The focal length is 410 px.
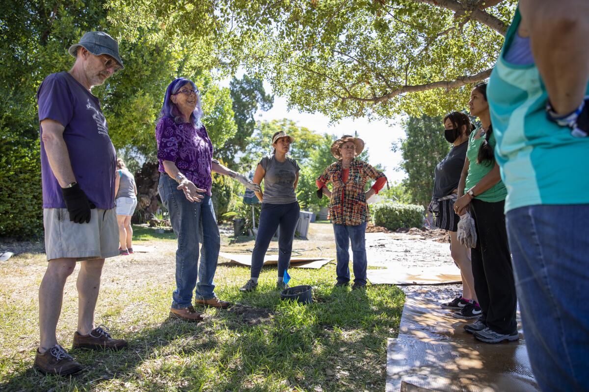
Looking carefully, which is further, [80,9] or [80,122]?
[80,9]

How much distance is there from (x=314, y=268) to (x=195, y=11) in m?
4.32

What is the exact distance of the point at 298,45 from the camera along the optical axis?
713 cm

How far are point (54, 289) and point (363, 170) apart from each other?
380 centimetres

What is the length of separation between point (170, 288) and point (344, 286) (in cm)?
214

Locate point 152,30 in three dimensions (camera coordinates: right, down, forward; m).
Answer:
(-3.75, -4.37, 10.92)

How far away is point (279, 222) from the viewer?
5223mm

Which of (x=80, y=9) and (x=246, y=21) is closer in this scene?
(x=246, y=21)

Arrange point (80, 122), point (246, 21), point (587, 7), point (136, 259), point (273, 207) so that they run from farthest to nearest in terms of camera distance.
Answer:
point (136, 259)
point (246, 21)
point (273, 207)
point (80, 122)
point (587, 7)

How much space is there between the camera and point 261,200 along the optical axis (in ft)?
17.1

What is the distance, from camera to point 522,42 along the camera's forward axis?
49.1 inches

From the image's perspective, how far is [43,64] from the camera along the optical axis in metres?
9.59

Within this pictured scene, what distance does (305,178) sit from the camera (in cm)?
3362

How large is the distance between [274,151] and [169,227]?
11.4 meters

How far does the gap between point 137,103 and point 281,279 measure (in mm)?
8259

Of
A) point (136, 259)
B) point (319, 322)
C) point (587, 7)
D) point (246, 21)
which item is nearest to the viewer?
point (587, 7)

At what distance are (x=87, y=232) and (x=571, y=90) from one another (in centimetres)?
261

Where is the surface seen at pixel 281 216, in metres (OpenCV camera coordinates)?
(-0.16, 0.26, 5.19)

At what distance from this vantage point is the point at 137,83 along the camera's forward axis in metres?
11.8

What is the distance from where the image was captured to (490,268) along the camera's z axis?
2965 millimetres

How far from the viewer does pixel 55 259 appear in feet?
8.43

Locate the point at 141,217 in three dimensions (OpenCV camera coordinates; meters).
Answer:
(-6.37, 0.91, 17.27)

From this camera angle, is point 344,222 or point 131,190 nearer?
point 344,222
